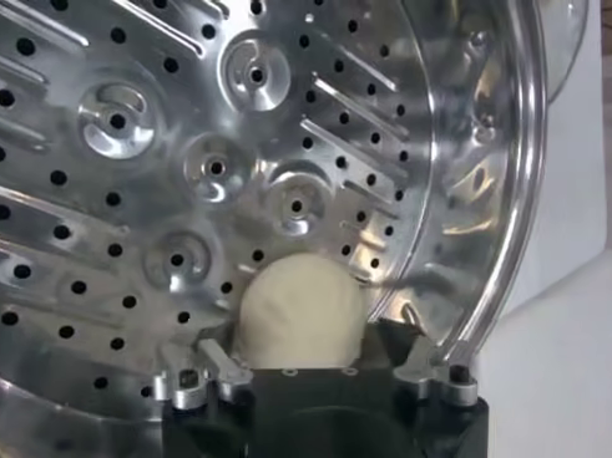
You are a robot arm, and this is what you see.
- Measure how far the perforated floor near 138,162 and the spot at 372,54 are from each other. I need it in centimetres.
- 14.4 centimetres
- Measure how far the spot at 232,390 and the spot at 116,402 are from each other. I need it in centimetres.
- 13.2 centimetres
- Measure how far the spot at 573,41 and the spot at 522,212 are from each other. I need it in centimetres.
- 44.1 centimetres
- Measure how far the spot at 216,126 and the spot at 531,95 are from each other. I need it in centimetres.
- 15.5 centimetres
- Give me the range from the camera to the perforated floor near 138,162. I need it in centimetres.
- 19.6 centimetres
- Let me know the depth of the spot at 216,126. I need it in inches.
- 8.2 inches
